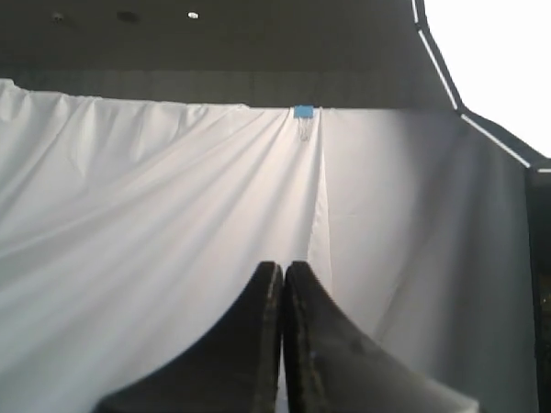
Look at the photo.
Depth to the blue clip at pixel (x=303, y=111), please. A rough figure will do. 116 centimetres
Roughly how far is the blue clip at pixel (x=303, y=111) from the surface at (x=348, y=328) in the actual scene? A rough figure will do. 112 centimetres
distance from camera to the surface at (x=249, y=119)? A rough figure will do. 116 centimetres
